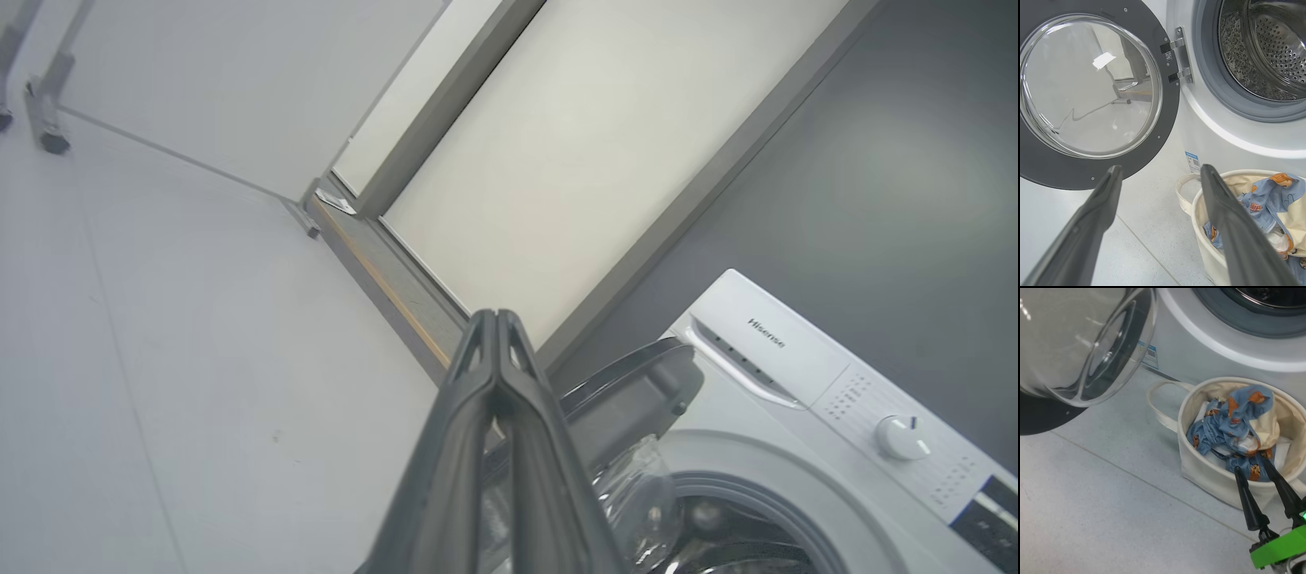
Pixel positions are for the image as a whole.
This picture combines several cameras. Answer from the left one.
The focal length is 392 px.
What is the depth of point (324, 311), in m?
1.442
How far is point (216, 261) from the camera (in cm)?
124.3
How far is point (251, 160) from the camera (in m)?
1.692
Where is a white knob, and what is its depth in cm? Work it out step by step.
Location: (899, 436)
Endpoints: (890, 415), (910, 460)
Apparent span = √((910 − 890)² + (460 − 415)²) = 49 px
Real span ≈ 6.0 cm
Distance = focal length × real span ÷ apparent span = 392 × 6.0 ÷ 49 = 48.0 cm
